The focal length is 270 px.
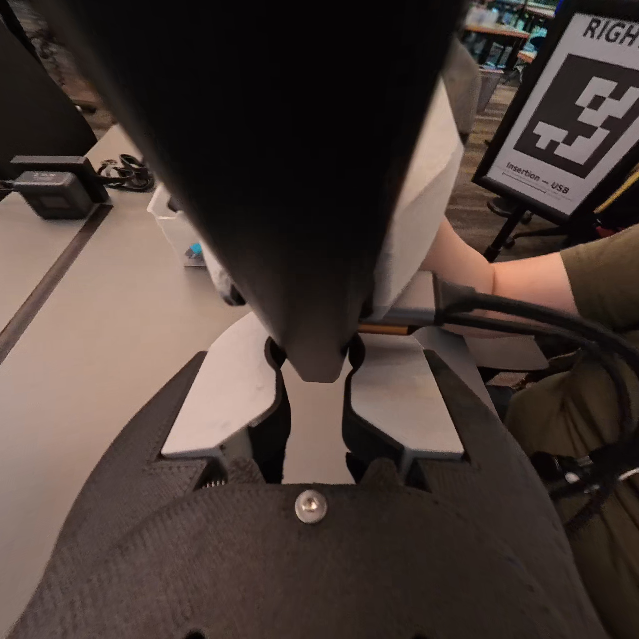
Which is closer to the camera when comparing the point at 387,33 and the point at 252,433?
the point at 387,33

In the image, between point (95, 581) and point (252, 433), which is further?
point (252, 433)

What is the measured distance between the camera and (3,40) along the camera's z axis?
65.0 cm

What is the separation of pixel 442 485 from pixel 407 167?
0.199 ft

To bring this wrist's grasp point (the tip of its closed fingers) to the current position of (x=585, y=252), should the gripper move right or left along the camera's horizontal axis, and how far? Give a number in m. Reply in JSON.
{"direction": "right", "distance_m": 0.301}

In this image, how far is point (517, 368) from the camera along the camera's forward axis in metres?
0.500

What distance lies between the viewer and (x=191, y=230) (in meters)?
0.364

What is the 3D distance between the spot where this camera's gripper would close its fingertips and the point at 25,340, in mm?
397

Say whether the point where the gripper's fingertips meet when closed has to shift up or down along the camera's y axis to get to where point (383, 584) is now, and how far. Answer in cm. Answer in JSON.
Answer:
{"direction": "down", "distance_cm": 5.0}

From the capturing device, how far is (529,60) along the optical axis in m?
3.045

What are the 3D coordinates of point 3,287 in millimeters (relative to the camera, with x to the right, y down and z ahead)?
(-429, -44, 364)

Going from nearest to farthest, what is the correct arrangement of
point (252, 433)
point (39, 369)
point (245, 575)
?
point (245, 575), point (252, 433), point (39, 369)

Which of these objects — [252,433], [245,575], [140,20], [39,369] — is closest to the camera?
[140,20]

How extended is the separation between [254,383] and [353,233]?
56 millimetres

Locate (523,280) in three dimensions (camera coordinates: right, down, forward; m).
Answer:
(0.248, -0.047, 0.327)

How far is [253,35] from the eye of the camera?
0.025 meters

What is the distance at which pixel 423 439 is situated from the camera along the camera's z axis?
6.5cm

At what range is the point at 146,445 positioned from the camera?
64mm

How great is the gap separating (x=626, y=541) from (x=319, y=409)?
33.0cm

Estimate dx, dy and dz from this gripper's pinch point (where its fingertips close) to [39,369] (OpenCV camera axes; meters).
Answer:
(-0.316, 0.066, 0.159)

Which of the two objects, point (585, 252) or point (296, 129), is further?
point (585, 252)

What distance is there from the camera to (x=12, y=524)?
22.5 centimetres

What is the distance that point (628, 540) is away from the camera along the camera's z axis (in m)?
0.268

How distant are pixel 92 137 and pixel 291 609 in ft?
4.130

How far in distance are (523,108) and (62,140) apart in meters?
1.135

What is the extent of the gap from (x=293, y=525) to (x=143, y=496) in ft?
0.105

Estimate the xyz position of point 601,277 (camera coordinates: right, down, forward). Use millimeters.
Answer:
(303, -45, 288)
